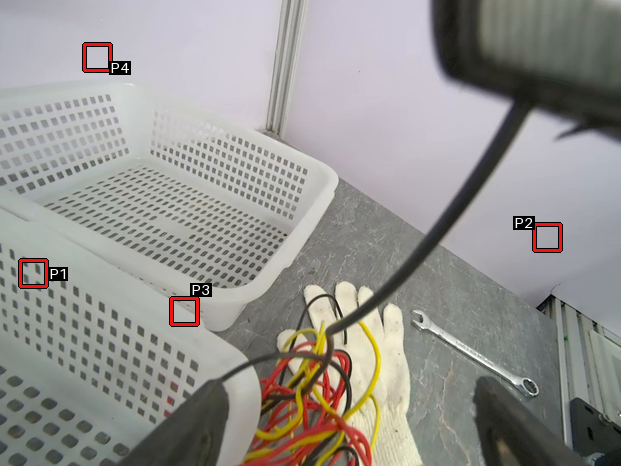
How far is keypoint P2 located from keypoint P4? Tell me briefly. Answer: 77.2 cm
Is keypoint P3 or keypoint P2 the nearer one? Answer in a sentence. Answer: Pretty sure it's keypoint P3.
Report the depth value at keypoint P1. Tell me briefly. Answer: Approximately 21.5 cm.
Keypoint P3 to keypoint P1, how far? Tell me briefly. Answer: Approximately 10.7 cm.
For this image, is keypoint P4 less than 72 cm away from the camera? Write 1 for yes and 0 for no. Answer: 1
